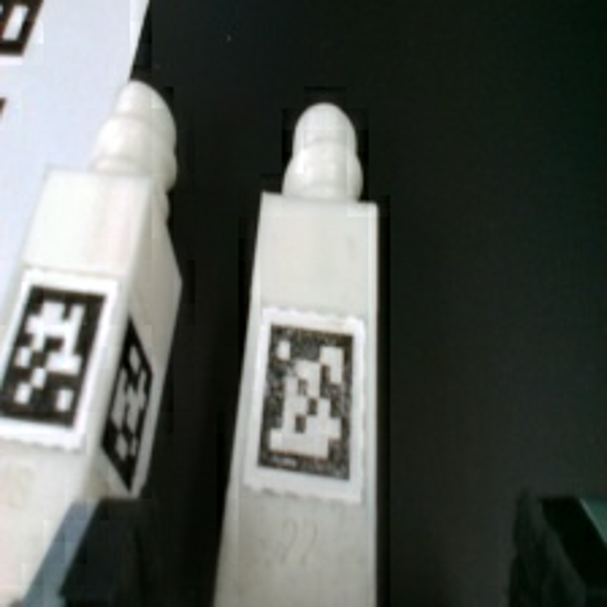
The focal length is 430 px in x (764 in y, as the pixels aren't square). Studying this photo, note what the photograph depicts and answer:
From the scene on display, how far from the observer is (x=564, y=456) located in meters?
0.123

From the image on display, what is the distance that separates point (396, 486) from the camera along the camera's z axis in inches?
4.73

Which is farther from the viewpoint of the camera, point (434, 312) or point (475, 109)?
point (475, 109)

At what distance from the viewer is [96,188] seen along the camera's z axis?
0.116m

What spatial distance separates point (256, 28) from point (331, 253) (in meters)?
0.098

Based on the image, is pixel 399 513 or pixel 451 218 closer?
pixel 399 513

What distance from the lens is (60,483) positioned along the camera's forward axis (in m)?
0.091

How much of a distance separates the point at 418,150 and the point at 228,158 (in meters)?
0.071

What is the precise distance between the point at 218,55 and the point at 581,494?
154mm

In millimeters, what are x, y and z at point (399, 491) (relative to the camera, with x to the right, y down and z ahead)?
(26, 30, 120)

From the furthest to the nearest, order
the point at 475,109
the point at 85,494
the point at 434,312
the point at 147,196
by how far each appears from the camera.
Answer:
1. the point at 475,109
2. the point at 434,312
3. the point at 147,196
4. the point at 85,494

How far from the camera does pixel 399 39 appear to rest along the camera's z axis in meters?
0.179

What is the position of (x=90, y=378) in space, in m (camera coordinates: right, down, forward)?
(-0.050, 0.010, 0.099)

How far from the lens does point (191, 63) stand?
0.575 ft

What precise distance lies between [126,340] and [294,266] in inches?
1.69

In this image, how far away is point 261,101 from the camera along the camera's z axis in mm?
168

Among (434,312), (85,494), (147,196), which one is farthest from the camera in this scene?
(434,312)

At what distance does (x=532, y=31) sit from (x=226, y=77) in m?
0.128

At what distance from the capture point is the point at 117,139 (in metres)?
0.129

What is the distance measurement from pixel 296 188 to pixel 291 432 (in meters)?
0.045

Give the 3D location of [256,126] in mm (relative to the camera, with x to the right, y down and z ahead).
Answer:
(-20, -37, 164)

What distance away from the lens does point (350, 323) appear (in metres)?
0.102
